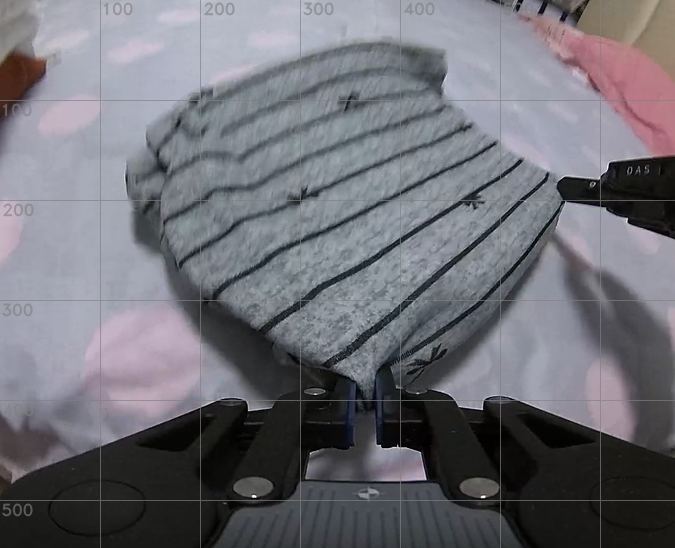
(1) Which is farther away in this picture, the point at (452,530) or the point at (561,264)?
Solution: point at (561,264)
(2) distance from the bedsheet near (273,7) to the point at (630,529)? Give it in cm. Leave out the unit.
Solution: 71.2
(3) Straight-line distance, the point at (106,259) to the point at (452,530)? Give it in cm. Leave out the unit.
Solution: 23.0
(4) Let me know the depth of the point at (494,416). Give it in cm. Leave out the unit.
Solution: 8.4
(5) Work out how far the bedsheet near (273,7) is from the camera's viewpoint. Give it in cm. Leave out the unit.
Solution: 53.0
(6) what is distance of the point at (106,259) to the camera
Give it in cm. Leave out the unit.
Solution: 20.7
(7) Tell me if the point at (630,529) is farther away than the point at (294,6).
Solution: no
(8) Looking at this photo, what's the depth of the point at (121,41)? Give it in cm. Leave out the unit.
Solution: 38.3
